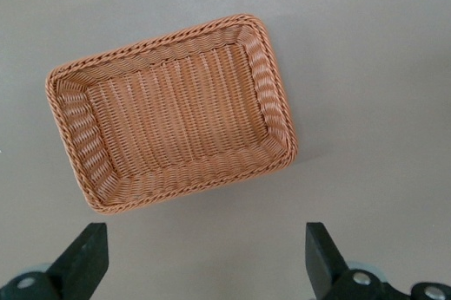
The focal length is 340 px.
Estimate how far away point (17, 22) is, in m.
0.544
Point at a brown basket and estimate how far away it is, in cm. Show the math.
Pixel: (180, 113)
Opposite edges: (65, 147), (282, 84)
Span in pixels = √((282 - 65)² + (147 - 84)²) = 226 px
Actual span ≈ 34.0 cm
Distance from the camera = focal length · actual span / span in pixels = 340 · 34.0 / 226 = 51.2 cm
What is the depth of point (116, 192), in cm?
55.2
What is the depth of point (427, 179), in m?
0.584
